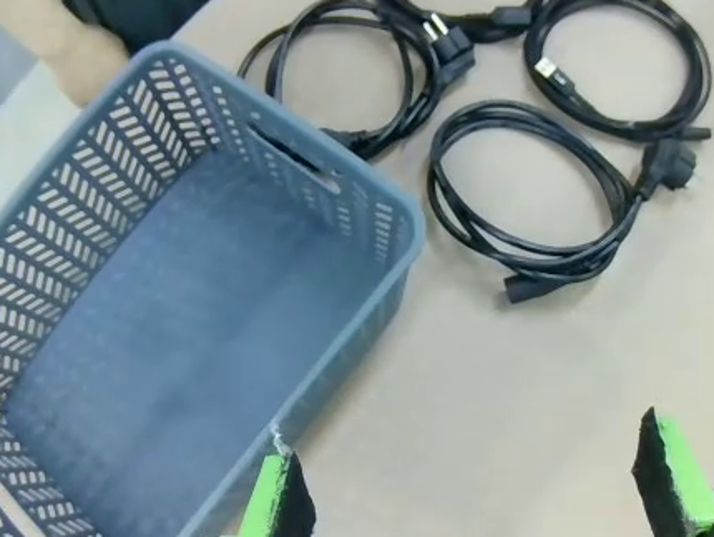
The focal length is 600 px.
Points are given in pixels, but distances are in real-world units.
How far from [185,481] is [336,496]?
0.355 feet

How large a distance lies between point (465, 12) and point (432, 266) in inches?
9.41

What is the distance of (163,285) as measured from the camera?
43.9 cm

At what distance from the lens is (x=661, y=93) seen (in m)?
0.460

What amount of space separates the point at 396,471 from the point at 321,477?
0.051m

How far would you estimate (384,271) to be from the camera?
42.6 centimetres

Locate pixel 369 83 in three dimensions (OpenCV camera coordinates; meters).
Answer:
(0.009, -0.151, 0.479)

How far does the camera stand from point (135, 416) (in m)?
0.412

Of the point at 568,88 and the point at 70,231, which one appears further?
the point at 568,88

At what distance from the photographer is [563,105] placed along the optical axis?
0.449m

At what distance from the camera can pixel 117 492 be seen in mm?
396

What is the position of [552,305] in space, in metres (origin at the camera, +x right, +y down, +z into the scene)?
(0.139, 0.025, 0.414)

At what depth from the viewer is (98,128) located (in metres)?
0.363

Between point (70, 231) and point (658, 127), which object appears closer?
point (70, 231)

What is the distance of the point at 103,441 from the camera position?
40.8cm

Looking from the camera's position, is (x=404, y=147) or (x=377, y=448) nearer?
(x=377, y=448)

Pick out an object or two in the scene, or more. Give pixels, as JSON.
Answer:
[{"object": "cables", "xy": [447, 47]}]

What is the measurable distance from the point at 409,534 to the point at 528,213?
24.5 centimetres
